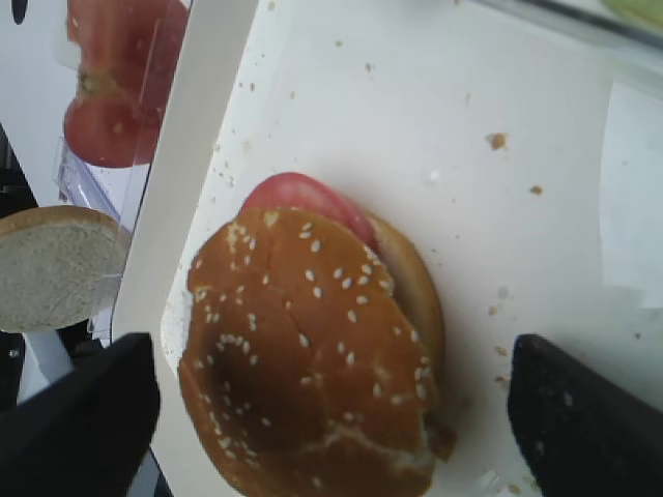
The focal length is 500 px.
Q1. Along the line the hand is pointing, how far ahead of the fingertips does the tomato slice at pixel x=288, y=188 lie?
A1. Approximately 56 mm

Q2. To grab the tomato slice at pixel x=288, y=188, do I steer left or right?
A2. Left

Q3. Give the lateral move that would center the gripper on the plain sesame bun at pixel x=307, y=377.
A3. 6 mm to the left

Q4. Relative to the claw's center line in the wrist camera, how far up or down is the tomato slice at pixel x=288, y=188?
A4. 28 mm up

